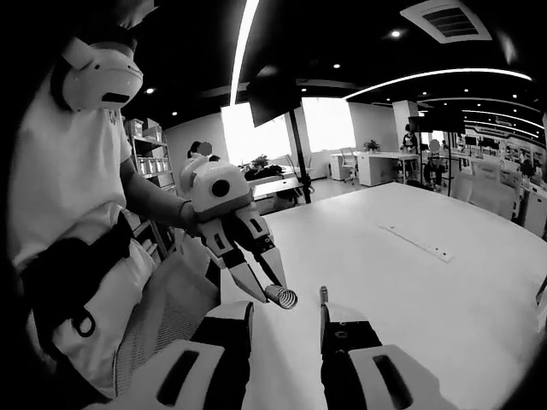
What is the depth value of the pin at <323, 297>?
around 1.1 feet
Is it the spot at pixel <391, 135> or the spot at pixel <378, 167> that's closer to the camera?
the spot at pixel <378, 167>
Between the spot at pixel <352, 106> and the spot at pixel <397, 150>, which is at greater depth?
the spot at pixel <397, 150>
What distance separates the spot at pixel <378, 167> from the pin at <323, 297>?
around 13.5 feet
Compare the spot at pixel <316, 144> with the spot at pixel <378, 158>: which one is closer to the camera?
the spot at pixel <378, 158>
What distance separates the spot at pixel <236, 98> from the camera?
around 12.0 feet
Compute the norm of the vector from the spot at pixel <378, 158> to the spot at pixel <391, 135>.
around 9.5 feet
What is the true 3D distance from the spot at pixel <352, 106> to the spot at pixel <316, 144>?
around 6.3 feet
